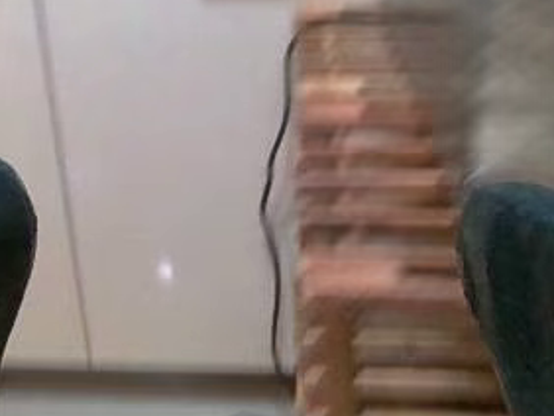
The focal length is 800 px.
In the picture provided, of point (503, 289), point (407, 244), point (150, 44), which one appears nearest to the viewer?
point (503, 289)

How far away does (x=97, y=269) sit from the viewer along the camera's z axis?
103.5 centimetres

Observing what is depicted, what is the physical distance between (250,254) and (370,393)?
0.391m

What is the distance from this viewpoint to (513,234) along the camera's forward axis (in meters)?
0.094

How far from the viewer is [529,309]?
91 millimetres

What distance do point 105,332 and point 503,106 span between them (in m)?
0.862

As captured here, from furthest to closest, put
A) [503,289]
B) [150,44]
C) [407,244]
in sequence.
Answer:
[150,44] → [407,244] → [503,289]

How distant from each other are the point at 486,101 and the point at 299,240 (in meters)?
0.202

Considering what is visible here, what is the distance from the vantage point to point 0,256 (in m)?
0.087

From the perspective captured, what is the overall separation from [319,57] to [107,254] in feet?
1.419

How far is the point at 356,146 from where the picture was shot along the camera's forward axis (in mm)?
590

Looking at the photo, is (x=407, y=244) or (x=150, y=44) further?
(x=150, y=44)

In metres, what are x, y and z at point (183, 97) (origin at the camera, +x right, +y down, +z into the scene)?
(-0.107, -0.128, 0.902)

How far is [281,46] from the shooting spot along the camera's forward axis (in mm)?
871

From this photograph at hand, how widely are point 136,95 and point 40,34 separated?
5.11 inches

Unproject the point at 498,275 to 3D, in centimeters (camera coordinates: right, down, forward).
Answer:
(2.6, 0.8, 9.9)

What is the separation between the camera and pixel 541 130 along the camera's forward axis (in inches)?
13.09

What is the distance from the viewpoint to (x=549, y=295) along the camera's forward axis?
0.282ft

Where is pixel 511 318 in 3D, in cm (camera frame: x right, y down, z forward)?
(2.7, 1.2, 9.6)

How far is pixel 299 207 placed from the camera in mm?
531

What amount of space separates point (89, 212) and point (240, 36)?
11.93 inches
